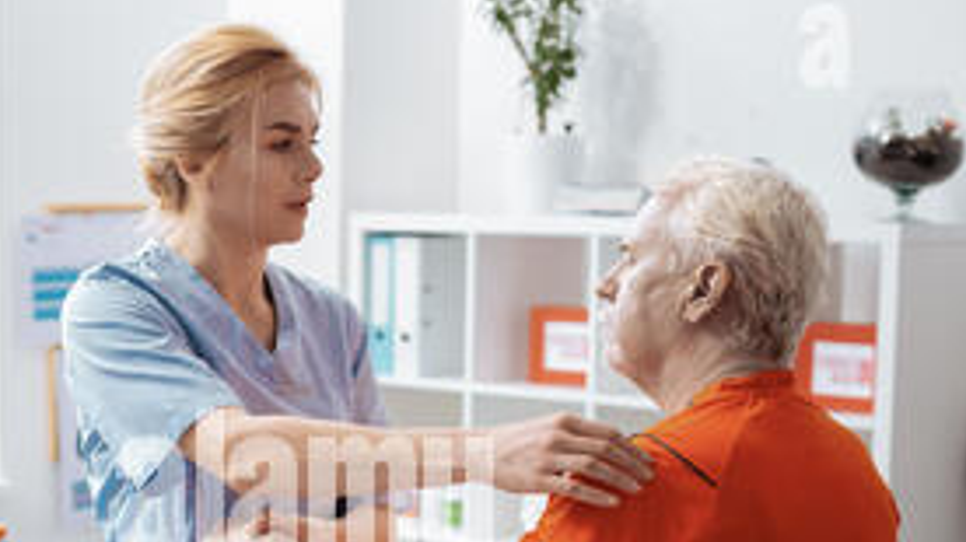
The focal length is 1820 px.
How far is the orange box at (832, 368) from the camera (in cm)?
317.0
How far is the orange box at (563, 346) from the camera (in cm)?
365.0
